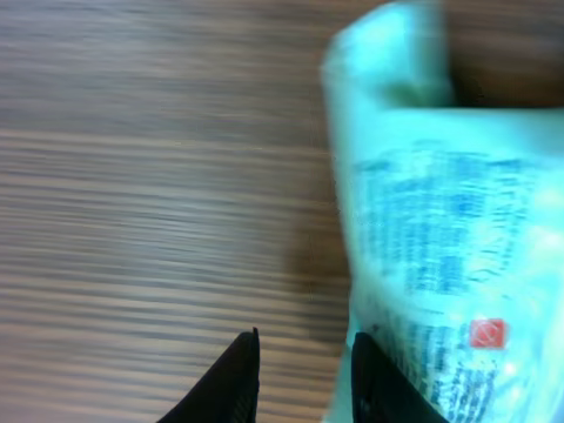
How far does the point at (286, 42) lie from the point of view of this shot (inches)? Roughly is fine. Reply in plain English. The point at (286, 42) is at a depth of 3 in.
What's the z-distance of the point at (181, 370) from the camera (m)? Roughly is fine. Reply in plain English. Seen from the camera, the point at (181, 370) lies at a depth of 0.13 m.
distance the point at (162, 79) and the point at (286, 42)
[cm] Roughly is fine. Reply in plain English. Measured point to point, the point at (162, 79) and the point at (286, 42) are 3 cm apart.
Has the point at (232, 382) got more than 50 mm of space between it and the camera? yes
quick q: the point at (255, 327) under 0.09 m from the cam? no
